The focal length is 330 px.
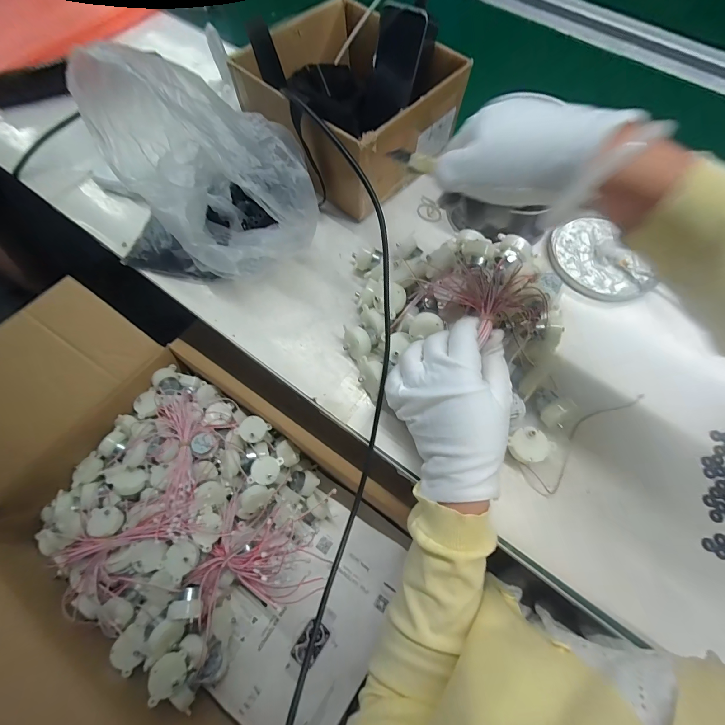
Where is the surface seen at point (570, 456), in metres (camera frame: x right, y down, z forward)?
(0.201, 0.091, 0.322)

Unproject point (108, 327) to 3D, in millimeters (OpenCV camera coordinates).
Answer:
(-323, -45, 423)

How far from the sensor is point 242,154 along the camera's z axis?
0.275m

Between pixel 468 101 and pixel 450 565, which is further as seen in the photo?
pixel 468 101

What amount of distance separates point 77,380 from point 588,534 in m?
0.583

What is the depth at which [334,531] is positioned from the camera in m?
0.428

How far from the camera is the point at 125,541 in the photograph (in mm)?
356

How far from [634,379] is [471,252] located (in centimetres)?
21.7

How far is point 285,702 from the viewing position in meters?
0.368

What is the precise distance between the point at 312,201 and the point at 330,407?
19.6cm

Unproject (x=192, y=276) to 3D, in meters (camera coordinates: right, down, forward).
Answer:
(-0.194, -0.098, 0.380)

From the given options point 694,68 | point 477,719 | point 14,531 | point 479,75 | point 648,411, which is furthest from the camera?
point 479,75

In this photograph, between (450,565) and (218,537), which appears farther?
(218,537)

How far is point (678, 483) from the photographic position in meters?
0.315

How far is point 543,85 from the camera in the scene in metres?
0.668

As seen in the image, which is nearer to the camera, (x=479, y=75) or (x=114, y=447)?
(x=114, y=447)

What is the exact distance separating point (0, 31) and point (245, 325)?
641 mm

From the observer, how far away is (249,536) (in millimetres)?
378

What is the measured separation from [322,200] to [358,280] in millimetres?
106

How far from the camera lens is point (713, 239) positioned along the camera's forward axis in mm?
170

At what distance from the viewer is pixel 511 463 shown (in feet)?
1.042

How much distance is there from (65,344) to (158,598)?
312 millimetres

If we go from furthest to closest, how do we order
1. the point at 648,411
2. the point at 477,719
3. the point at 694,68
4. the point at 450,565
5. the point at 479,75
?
the point at 479,75 → the point at 694,68 → the point at 648,411 → the point at 450,565 → the point at 477,719
